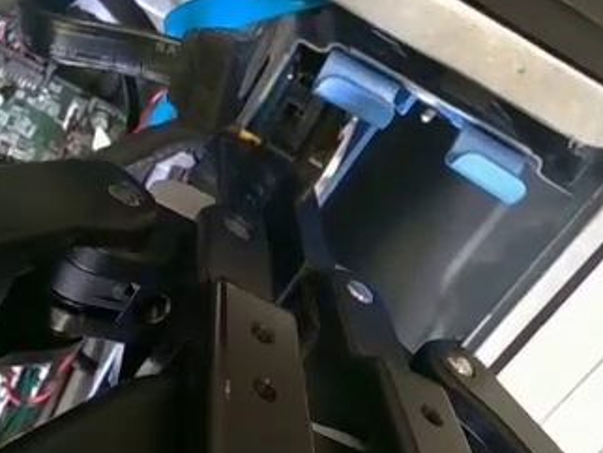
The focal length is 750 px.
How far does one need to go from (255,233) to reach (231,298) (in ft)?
0.091

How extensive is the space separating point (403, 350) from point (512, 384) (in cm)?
27.8

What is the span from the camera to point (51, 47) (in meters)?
0.111

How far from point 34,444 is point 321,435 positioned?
3.8cm

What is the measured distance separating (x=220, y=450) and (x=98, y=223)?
4.0cm

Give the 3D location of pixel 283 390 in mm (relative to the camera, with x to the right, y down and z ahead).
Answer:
(-2, 19, 86)

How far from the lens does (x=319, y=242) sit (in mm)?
139

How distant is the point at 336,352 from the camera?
0.373 ft

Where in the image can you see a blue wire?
(240, 6)

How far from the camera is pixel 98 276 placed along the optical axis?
103mm

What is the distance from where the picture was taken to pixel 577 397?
38.0cm

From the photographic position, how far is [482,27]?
0.132 metres

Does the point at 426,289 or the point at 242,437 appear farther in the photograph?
the point at 426,289

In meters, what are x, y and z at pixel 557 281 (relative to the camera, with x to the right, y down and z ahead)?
(0.052, 0.011, 0.158)

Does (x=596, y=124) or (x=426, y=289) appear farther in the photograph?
(x=426, y=289)

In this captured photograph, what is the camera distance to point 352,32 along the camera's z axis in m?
0.147

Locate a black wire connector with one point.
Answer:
(197, 75)

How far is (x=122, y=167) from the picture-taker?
11.6cm

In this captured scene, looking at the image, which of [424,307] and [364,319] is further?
[424,307]
